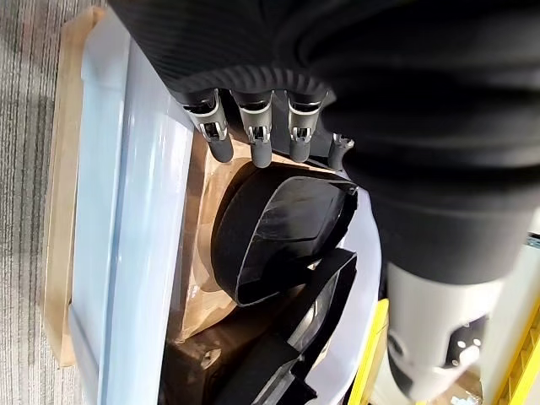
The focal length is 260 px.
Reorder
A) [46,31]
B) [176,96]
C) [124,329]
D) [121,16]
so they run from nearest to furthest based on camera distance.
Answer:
[121,16] < [176,96] < [124,329] < [46,31]

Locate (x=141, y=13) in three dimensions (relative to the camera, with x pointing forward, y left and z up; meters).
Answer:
(0.065, 0.033, 0.051)

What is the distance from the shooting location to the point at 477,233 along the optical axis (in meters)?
0.06

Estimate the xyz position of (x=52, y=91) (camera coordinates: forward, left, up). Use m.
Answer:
(0.396, 0.336, 0.191)

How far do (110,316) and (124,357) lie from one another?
0.076 ft

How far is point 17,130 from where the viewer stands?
37.5 cm

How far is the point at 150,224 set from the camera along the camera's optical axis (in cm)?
12.5

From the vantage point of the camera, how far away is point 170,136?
11.8cm

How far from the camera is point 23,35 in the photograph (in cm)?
35.1

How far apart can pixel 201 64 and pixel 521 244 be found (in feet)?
0.31

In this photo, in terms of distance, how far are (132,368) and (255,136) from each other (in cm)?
14.4

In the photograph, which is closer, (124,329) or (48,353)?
(124,329)

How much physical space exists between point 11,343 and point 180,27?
0.60 meters

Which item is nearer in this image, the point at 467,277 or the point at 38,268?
the point at 467,277

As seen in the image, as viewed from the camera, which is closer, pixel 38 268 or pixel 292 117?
pixel 292 117

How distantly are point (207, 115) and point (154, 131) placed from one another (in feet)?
0.08

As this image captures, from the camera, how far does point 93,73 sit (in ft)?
0.81

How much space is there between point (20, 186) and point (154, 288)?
41.8cm

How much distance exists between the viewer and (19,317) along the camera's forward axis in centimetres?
42.7

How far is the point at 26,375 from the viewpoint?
0.45 m

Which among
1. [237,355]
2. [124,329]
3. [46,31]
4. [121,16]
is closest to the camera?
[121,16]

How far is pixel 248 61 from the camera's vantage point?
7.2 cm

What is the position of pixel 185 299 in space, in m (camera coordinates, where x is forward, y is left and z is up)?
(0.268, 0.092, -0.083)
